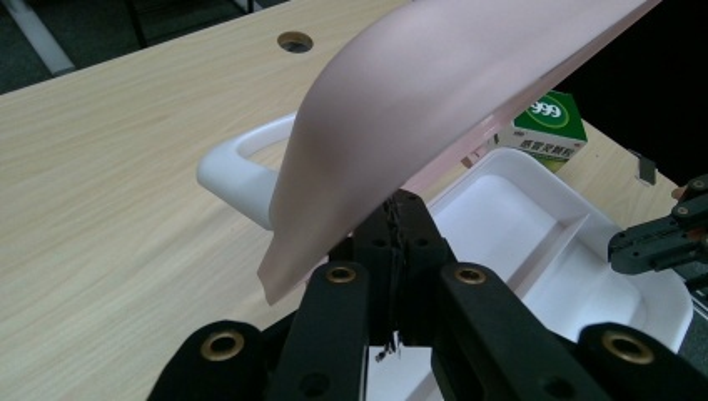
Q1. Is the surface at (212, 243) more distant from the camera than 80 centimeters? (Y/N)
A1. N

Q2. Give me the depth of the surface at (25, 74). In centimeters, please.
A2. 116.1 centimeters.

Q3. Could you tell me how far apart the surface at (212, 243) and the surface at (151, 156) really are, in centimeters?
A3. Somewhere around 12.0 centimeters.

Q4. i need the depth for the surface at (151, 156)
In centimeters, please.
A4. The surface at (151, 156) sits about 36.6 centimeters away.

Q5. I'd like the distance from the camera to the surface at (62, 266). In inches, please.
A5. It's about 11.6 inches away.

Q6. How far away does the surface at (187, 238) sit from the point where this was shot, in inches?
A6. Around 12.9 inches.

